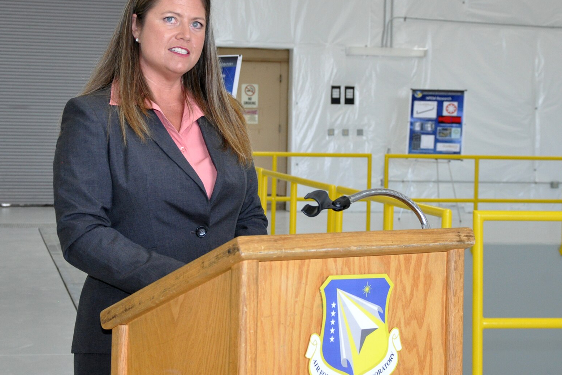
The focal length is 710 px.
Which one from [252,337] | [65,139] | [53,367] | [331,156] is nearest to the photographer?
[252,337]

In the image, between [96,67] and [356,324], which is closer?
[356,324]

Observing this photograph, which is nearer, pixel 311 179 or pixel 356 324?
pixel 356 324

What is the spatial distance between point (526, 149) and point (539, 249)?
3.75 m

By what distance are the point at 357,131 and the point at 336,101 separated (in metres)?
0.56

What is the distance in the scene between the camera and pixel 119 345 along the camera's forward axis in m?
1.34

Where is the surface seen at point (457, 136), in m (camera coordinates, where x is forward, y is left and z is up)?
(10.57, -2.63, 0.77)

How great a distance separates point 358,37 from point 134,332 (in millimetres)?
9929

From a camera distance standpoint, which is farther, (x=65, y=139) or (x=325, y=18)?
(x=325, y=18)

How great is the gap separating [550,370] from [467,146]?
3.89 metres

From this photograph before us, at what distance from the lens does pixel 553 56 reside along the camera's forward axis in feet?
36.9

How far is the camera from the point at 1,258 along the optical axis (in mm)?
6962

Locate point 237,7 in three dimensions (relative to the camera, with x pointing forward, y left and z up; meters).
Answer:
(10.47, 0.65, 2.66)

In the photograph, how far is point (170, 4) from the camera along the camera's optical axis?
169cm

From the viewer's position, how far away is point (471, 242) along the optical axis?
1217 mm

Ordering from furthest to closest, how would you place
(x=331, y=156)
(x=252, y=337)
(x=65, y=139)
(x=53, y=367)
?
(x=331, y=156), (x=53, y=367), (x=65, y=139), (x=252, y=337)

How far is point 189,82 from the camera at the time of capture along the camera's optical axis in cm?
187

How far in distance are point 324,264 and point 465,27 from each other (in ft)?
34.8

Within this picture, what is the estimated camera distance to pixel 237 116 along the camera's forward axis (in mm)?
1918

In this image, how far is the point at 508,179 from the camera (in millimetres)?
11190

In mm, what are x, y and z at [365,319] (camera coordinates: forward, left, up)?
(1153, -136, -213)

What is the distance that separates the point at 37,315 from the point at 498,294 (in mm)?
4983

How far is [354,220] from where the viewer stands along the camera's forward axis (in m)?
10.00
